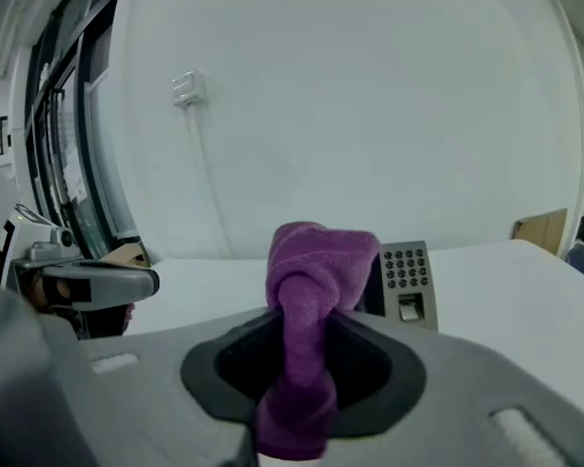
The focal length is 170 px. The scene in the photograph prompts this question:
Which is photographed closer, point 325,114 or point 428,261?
point 428,261

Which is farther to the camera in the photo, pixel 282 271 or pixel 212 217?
pixel 212 217

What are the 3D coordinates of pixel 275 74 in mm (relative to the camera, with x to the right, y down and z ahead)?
(-44, -389, 330)

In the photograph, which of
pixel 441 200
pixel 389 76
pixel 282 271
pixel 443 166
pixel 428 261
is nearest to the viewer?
pixel 282 271

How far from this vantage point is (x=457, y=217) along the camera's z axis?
414mm

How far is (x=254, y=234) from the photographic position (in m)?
0.510

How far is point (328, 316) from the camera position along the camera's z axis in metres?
0.097

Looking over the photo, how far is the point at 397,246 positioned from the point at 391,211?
28.1cm

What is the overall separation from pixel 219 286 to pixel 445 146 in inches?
27.27

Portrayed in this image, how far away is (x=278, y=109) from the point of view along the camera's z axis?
0.367m

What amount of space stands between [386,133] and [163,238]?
2.551 feet

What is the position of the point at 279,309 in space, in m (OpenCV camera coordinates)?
(-0.008, 0.046, 0.101)

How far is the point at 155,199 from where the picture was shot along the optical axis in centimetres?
50.2

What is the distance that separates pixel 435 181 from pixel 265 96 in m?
0.508

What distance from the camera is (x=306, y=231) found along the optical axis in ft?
0.376

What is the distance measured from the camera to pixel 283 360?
3.87 inches

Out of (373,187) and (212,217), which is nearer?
(373,187)

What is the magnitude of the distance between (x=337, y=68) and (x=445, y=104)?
1.007ft

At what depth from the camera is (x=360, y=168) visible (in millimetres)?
401

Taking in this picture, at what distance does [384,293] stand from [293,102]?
438 millimetres

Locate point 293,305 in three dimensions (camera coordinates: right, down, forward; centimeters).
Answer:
(0.0, 4.2, 9.8)

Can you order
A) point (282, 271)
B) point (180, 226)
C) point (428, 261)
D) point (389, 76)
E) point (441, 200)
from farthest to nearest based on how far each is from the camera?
1. point (180, 226)
2. point (441, 200)
3. point (389, 76)
4. point (428, 261)
5. point (282, 271)

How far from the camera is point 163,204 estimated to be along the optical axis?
50.9cm
